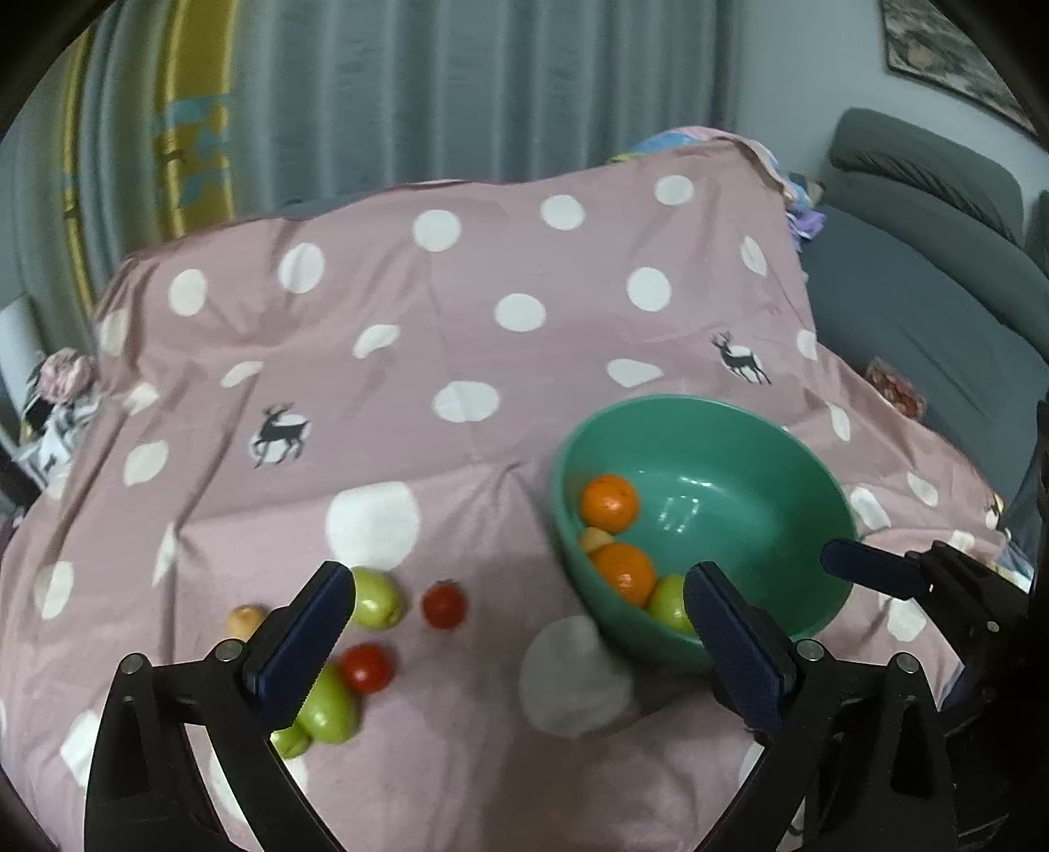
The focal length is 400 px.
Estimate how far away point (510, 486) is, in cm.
28.5
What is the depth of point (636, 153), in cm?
58.1
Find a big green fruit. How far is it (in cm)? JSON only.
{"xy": [664, 607], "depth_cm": 20.3}
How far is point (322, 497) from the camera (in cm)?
26.8
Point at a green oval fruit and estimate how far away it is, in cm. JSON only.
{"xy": [329, 717], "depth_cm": 15.3}
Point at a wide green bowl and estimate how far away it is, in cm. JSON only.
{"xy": [726, 486], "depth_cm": 30.6}
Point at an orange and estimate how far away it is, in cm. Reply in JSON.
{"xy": [610, 504], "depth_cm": 26.9}
